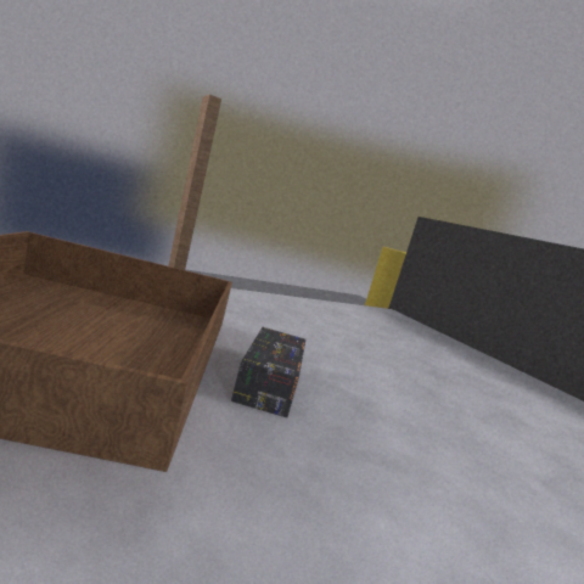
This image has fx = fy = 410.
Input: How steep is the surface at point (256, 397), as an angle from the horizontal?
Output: 90 degrees
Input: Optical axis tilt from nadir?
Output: 79 degrees
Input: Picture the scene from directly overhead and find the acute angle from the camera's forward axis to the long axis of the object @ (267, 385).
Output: 2 degrees
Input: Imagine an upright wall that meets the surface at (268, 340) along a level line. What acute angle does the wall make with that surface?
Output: 90 degrees
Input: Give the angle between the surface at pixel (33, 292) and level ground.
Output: 0 degrees
